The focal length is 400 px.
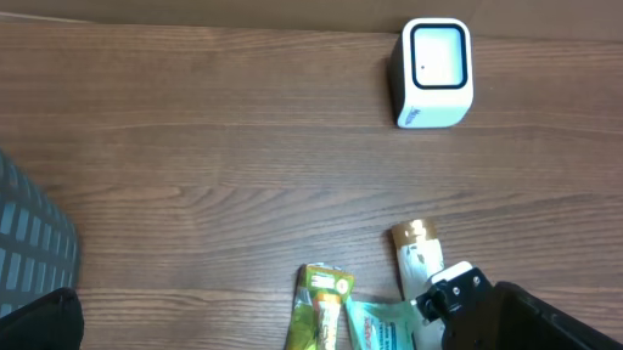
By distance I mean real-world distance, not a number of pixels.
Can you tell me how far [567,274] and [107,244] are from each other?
55.8 centimetres

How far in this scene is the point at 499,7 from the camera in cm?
57.9

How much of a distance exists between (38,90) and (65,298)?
55.0cm

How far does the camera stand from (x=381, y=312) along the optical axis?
0.443 meters

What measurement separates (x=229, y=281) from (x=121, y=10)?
42.6 cm

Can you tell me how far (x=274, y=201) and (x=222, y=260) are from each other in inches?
3.78

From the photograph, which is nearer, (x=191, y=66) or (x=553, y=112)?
(x=191, y=66)

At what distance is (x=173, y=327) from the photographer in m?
0.426

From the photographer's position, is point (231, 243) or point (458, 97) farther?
point (458, 97)

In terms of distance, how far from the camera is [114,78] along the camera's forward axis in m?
0.526

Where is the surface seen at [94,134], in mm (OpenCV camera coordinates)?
(-283, -53, 494)

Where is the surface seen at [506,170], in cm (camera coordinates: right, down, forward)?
(26.1, -0.6, 54.7)

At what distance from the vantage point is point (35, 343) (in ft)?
0.222

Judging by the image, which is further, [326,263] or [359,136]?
[359,136]

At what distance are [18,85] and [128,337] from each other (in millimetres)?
369

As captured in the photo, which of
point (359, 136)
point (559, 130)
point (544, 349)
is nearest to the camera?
point (544, 349)

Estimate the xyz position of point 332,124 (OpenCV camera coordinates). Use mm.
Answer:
(28, -69, 541)

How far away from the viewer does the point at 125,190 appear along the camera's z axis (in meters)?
0.473

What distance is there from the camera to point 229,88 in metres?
0.542

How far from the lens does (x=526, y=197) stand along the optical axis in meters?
0.537

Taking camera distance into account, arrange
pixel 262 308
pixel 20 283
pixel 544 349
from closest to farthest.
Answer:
pixel 544 349, pixel 20 283, pixel 262 308

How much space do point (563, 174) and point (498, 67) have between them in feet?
0.592

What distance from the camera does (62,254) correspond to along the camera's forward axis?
0.376m
